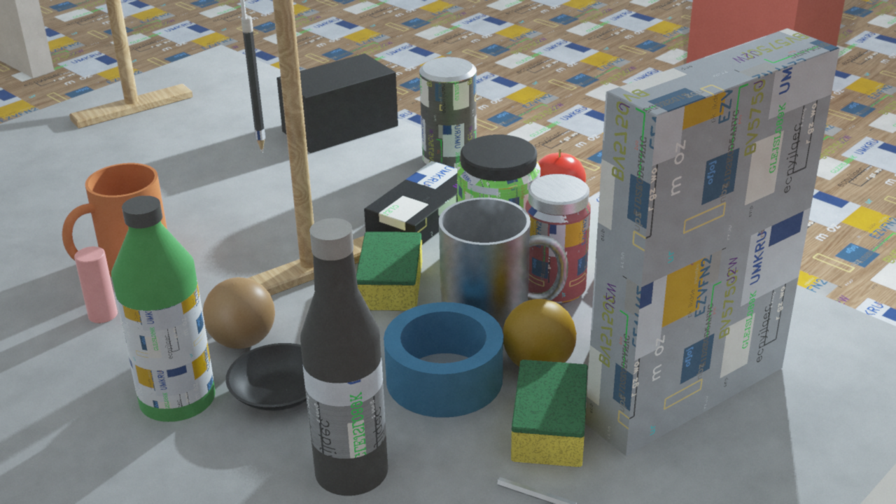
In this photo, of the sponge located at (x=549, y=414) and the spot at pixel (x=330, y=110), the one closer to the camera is the sponge located at (x=549, y=414).
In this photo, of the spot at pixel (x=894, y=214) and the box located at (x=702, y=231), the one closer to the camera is the box located at (x=702, y=231).
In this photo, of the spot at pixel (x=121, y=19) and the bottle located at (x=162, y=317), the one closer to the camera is the bottle located at (x=162, y=317).
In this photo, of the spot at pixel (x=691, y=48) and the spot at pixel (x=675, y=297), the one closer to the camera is the spot at pixel (x=675, y=297).
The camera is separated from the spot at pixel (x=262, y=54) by 3.40m.
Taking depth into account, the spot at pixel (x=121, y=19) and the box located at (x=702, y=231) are 0.89m apart.
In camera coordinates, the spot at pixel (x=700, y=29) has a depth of 3.08m.
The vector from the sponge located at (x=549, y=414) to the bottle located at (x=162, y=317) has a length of 0.33m.
